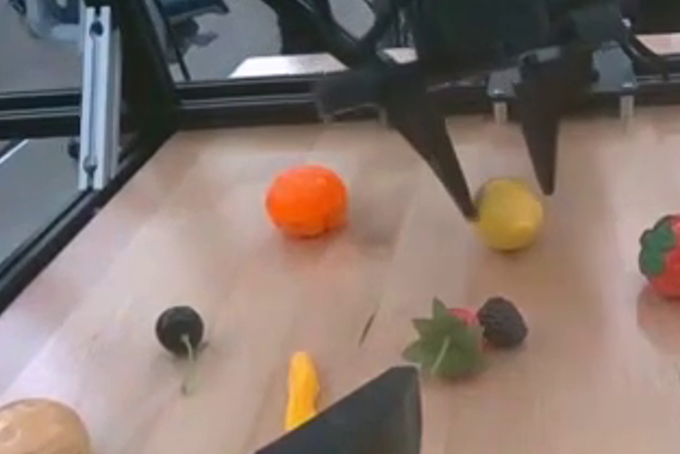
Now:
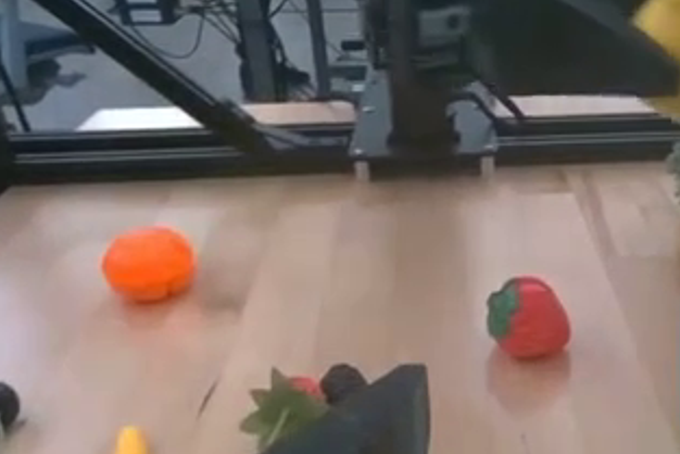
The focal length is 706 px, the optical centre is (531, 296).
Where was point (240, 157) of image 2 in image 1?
[383, 100]
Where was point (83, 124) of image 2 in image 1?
[237, 71]
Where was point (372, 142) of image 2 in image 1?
[510, 82]
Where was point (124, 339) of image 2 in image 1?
[289, 271]
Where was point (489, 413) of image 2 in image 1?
[644, 350]
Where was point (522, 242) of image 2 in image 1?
[667, 182]
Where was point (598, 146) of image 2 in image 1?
out of view
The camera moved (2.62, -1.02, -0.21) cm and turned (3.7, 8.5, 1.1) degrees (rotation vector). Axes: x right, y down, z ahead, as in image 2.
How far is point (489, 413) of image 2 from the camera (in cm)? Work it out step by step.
In image 1: (644, 350)
Lens distortion: small
With the camera's turn undone = (644, 350) rotated by (-3.7, -8.5, -1.1) degrees = (540, 394)
Shift in x = 540 - 489 = 51 px
Pixels from centre = 540 - 531 = 9 px
Depth = (focal length × move right - pixels from centre × move ahead) / shift = (706 × 2.62 - 9 × (-0.21)) / 51 = (1849.72 - (-1.89)) / 51 = 1851.61 / 51 = 36.3 cm
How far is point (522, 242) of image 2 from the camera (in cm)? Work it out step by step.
In image 1: (667, 182)
Lens distortion: small
With the camera's turn undone = (667, 182) rotated by (-3.7, -8.5, -1.1) degrees = (558, 228)
Shift in x = 558 - 522 = 36 px
Pixels from centre = 558 - 531 = 27 px
Depth = (focal length × move right - pixels from centre × move ahead) / shift = (706 × 2.62 - 27 × (-0.21)) / 36 = (1849.72 - (-5.67)) / 36 = 1855.39 / 36 = 51.5 cm
